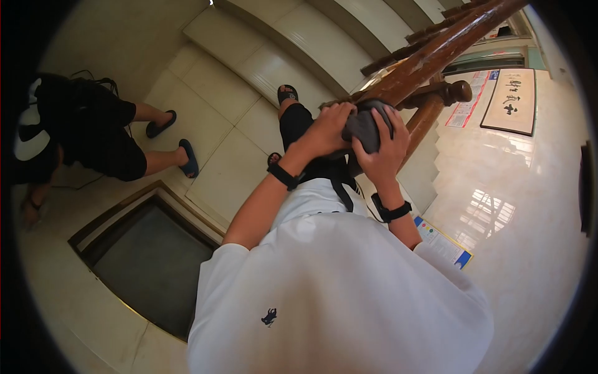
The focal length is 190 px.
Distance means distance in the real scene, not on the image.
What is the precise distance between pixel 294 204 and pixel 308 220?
0.09m

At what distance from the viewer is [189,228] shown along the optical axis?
3.835 feet

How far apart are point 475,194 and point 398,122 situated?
165.3 cm

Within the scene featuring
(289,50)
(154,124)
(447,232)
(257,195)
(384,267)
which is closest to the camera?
(384,267)

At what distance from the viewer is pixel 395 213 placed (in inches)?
14.68

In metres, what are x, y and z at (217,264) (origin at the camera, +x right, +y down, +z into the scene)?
(-0.145, 0.129, 0.287)

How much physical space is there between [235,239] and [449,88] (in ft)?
2.82

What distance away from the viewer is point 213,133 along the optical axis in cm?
117.1

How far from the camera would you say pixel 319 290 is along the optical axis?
0.729 feet

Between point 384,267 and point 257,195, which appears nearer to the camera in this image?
point 384,267

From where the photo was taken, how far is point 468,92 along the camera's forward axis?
1.425ft

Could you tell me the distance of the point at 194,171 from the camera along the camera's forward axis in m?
1.22

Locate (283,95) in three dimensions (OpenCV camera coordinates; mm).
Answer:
(-107, -528, 983)

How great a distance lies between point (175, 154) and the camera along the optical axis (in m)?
1.02

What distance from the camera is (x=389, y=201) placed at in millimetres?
363

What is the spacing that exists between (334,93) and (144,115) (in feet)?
4.10

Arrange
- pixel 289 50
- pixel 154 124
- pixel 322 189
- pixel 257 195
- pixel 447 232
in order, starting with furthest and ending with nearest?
1. pixel 447 232
2. pixel 154 124
3. pixel 289 50
4. pixel 322 189
5. pixel 257 195

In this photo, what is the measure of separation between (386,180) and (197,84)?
53.01 inches

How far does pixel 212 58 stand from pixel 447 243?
7.407 feet

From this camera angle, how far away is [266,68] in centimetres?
98.1

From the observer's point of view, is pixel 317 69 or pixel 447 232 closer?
pixel 317 69

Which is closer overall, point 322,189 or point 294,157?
point 294,157

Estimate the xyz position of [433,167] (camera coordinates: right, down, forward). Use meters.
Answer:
(1.309, -0.212, 1.567)
